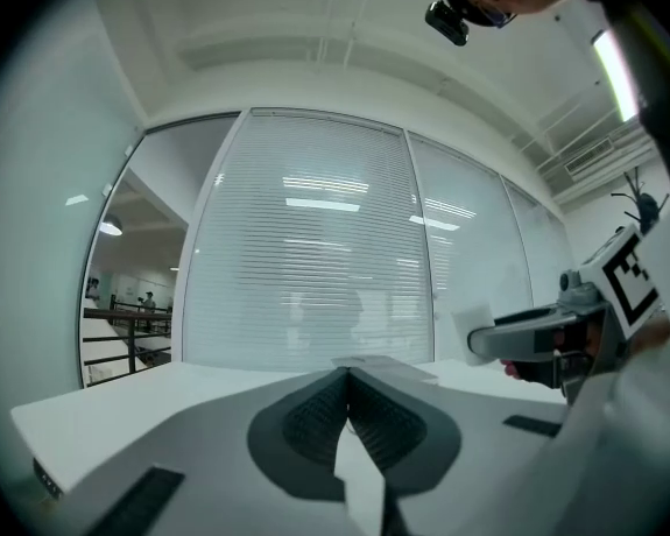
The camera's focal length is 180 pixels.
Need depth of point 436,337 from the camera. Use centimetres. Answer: 67.2
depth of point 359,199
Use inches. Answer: 31.0
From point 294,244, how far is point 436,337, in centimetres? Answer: 72.8
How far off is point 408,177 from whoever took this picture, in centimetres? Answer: 88.4
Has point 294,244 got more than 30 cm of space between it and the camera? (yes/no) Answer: Yes
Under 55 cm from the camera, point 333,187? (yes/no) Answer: No
